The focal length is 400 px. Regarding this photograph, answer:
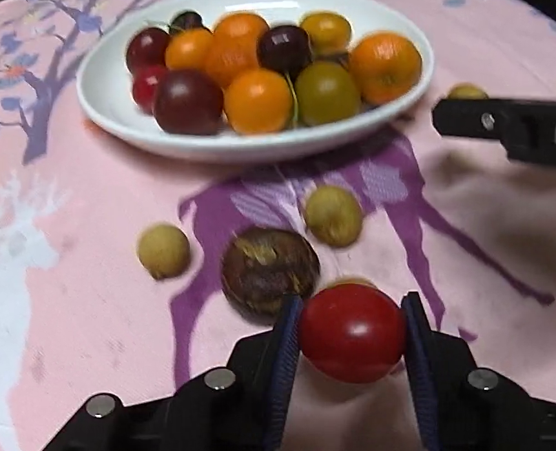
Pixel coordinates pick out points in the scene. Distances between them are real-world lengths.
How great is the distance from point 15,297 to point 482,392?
0.680 ft

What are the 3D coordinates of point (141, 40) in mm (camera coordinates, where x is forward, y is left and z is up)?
(255, 104, 131)

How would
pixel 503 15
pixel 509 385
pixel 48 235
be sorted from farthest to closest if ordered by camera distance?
pixel 503 15 → pixel 48 235 → pixel 509 385

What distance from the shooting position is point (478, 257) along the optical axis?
17.5 cm

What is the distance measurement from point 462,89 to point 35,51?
1.404 ft

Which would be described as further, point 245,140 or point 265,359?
point 245,140

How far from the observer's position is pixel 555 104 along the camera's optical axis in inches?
3.09

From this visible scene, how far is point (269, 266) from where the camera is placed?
0.156 m

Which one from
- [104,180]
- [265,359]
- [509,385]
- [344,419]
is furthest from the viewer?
[104,180]

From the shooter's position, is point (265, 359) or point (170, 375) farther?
point (170, 375)

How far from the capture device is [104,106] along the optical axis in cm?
23.7

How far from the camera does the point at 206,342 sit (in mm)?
159

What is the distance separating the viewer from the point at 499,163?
0.702 feet

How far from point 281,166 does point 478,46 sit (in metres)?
0.243

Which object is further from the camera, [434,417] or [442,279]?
[442,279]

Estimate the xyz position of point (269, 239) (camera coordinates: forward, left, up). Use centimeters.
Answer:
(16.5, 0.4, -0.6)

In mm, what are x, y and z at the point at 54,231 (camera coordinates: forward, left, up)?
(198, 126, -5)

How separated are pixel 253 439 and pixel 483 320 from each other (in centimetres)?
12.9

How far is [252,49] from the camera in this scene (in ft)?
0.767

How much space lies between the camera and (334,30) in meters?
0.264

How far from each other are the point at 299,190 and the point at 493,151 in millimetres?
127

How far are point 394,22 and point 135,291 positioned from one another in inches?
10.95

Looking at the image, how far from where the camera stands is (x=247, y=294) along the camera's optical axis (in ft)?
0.494
